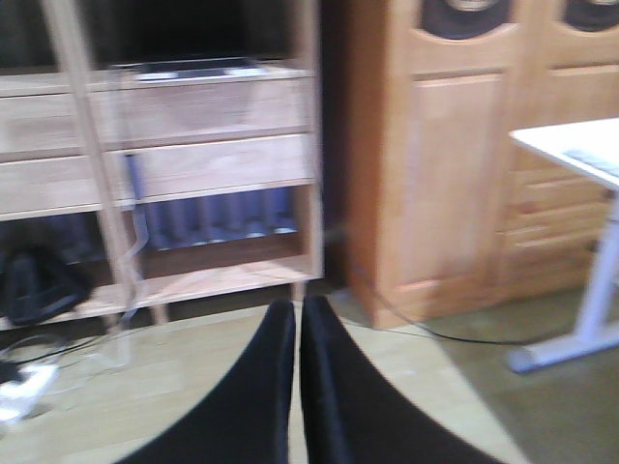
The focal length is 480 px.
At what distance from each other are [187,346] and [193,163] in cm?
55.3

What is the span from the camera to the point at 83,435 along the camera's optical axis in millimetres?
1146

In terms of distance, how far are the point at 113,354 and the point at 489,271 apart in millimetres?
1163

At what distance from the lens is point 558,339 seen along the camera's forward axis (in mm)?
1398

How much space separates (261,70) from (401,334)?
2.910 feet

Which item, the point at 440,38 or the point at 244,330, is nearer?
the point at 440,38

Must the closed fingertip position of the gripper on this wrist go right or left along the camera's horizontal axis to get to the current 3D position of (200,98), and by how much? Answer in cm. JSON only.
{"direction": "left", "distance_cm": 23.3}

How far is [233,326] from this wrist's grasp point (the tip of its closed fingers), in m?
1.468

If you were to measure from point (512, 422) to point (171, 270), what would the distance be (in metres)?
1.039

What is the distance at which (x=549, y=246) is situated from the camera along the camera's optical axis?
1542 mm

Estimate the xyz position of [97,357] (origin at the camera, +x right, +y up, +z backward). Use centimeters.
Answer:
(-57.6, -41.1, -137.1)

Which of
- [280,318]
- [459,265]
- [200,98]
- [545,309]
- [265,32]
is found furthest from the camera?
[545,309]

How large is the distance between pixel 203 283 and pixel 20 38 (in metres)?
0.827

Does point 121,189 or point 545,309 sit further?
point 545,309

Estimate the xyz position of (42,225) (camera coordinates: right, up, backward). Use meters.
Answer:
(-0.781, -0.038, -1.461)

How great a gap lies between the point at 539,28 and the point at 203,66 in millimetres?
833

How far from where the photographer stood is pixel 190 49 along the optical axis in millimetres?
1288

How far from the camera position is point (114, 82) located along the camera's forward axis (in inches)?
43.36

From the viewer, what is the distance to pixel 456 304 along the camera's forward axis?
1.542 metres

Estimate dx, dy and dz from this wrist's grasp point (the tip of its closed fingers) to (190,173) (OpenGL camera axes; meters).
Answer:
(-0.278, 0.130, -1.092)

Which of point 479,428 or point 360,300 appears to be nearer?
point 479,428

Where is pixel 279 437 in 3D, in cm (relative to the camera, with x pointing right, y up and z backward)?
(-0.3, -3.0, -6.3)

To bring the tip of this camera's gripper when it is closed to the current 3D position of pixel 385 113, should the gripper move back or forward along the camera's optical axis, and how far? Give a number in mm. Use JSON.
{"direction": "forward", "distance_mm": 1073}

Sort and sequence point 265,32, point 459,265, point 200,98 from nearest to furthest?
1. point 200,98
2. point 265,32
3. point 459,265

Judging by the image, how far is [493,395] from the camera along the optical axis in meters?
1.269

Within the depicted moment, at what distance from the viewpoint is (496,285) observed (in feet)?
5.098

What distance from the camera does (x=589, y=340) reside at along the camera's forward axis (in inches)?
54.70
